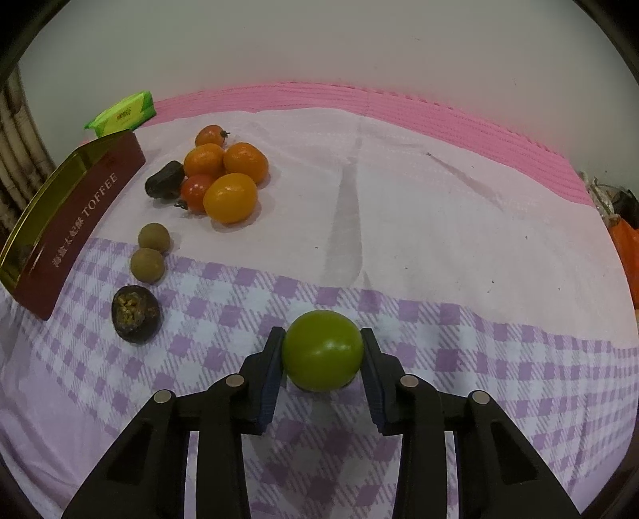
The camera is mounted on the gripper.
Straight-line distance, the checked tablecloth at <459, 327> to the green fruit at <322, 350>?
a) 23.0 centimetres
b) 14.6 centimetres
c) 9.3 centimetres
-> c
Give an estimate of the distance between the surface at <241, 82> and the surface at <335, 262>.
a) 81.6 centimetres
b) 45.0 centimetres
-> b
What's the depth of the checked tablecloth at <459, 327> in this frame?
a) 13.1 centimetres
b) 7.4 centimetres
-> a
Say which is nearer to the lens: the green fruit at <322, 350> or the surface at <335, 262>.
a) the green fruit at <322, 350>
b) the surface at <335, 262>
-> a
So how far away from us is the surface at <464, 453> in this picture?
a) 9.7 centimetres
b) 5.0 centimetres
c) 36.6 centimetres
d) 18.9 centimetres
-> b
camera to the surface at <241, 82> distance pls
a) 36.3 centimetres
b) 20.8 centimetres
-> a
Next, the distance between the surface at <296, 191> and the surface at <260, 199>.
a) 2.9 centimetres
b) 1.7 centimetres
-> a
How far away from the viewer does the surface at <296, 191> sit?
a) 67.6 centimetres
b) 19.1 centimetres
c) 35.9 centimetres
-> b
